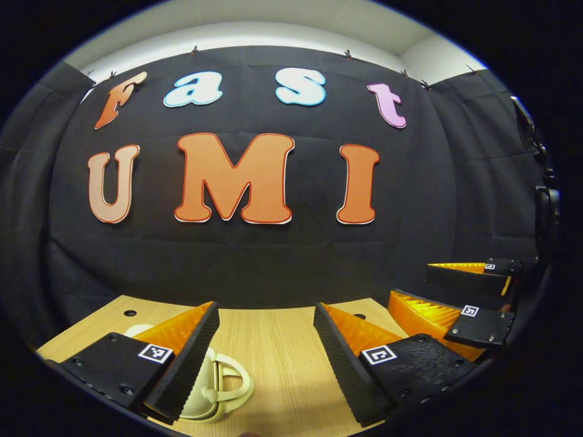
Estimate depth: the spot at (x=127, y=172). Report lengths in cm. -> Approximately 49.4 centimeters
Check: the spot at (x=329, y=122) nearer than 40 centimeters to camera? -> No
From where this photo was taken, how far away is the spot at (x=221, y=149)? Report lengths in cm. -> Approximately 55.0 centimeters
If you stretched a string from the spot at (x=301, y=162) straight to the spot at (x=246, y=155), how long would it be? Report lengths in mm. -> Approximately 177 millimeters
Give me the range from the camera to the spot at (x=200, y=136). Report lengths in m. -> Approximately 0.530 meters
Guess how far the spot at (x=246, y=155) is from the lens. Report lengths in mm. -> Approximately 567 millimeters
